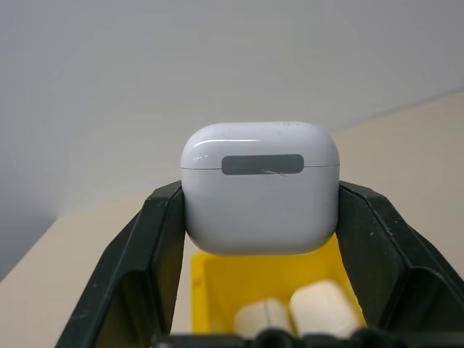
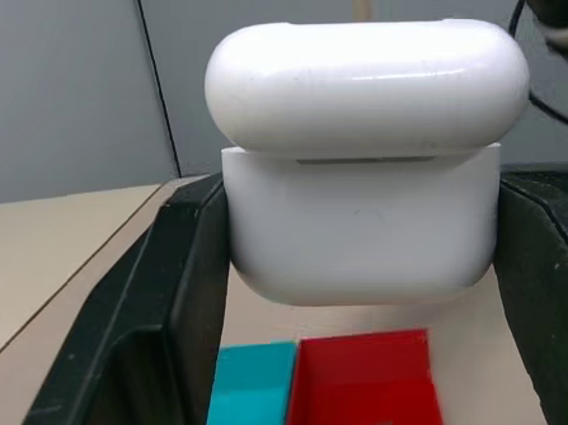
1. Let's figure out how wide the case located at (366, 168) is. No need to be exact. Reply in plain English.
The case located at (366, 168) has a width of 0.05 m.
